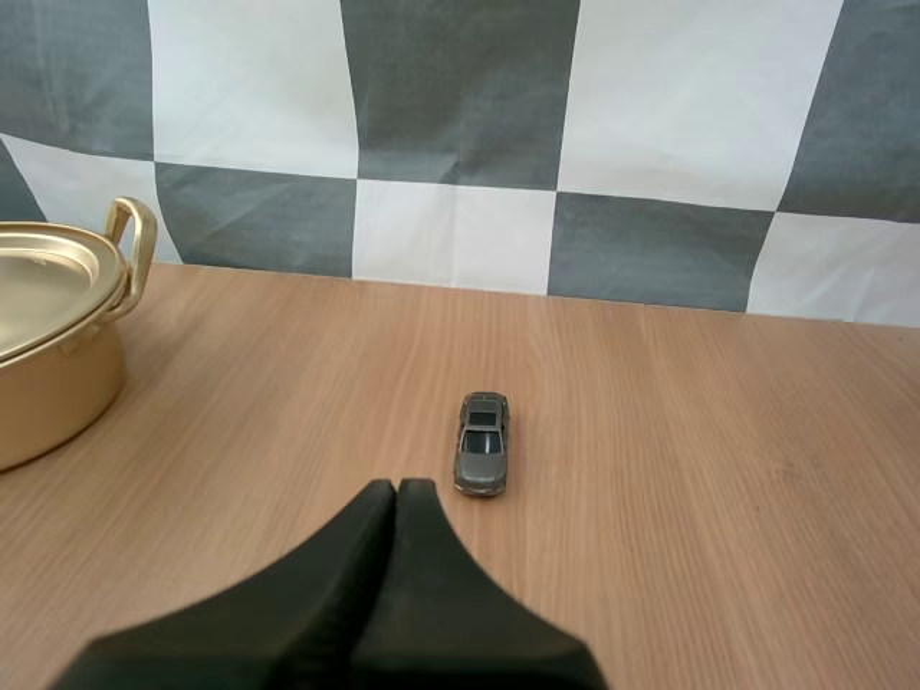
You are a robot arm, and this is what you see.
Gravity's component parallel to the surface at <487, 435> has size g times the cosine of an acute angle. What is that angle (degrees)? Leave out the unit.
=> 72
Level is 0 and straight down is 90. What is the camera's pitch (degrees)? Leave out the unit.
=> 35
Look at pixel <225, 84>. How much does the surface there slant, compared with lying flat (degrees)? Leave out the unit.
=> 83
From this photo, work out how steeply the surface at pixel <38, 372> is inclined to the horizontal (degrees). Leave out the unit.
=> 76
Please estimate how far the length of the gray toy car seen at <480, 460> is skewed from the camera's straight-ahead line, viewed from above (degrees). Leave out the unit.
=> 4
